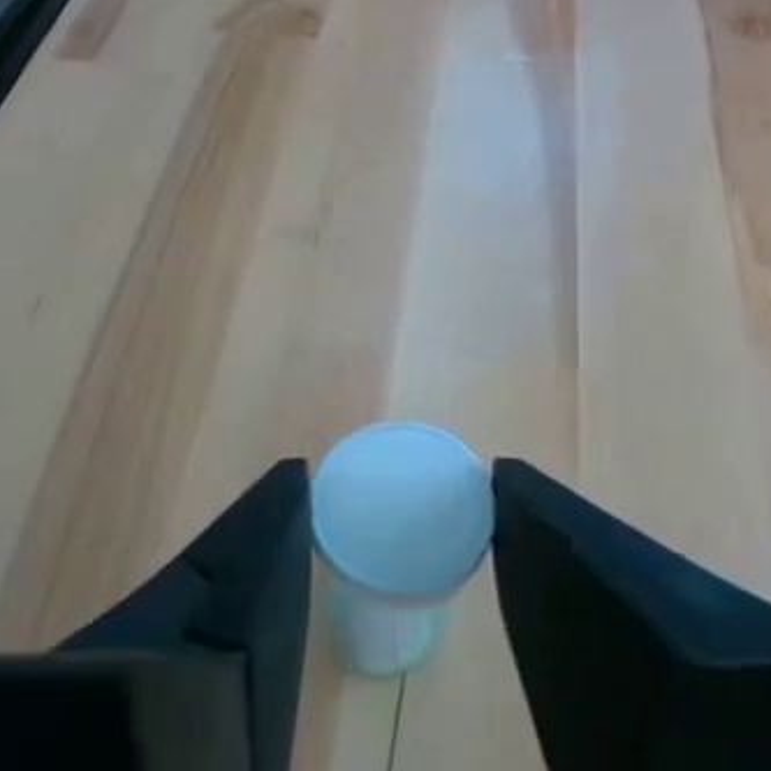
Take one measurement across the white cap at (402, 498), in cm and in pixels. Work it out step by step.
Actual size ≈ 2.4 cm
Edge pixels: (402, 424), (402, 596)
Size in pixels = 596 − 424 = 172 px
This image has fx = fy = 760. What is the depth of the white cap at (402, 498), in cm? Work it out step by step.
Distance = focal length × actual size / size in pixels = 760 × 2.4 / 172 = 10.6 cm
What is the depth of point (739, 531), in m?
0.164
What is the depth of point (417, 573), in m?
0.097
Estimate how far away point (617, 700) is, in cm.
6.9
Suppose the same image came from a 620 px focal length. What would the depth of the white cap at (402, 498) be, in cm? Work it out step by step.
Distance = focal length × actual size / size in pixels = 620 × 2.4 / 172 = 8.7 cm
